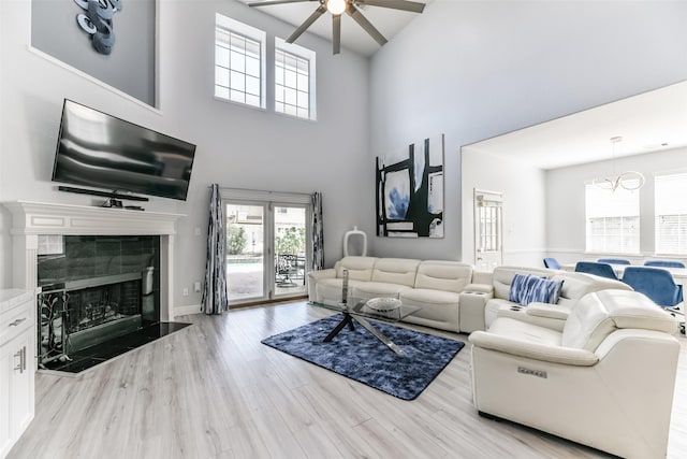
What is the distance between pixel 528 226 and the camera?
6.29 metres

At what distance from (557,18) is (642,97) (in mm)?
1381

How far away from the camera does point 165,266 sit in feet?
14.3

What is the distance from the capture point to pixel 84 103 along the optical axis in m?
3.28

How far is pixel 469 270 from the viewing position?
174 inches

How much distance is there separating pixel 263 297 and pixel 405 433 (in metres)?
4.02

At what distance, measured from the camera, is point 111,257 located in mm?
3686

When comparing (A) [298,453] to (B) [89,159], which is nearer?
(A) [298,453]

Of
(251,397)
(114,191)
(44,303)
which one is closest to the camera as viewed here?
(251,397)

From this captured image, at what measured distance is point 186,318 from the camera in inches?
176

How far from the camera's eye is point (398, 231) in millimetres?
5922

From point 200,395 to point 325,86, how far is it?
19.3ft

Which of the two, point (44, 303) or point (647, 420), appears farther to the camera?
point (44, 303)

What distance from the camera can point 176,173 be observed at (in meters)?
4.24

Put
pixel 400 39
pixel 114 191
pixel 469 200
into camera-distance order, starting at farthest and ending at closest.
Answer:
1. pixel 400 39
2. pixel 469 200
3. pixel 114 191

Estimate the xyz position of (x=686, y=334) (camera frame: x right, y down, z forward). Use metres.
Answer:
(4.31, 1.32, 3.62)

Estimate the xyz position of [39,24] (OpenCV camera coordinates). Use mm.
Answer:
(-3267, -2201, 3092)

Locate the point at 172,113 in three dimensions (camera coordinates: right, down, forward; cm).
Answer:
(-268, -182, 452)

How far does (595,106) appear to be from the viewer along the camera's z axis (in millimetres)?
3246

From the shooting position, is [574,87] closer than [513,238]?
Yes

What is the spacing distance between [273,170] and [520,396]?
4.94 meters

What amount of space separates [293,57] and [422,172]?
3.63 meters

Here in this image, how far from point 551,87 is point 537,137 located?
2.87ft
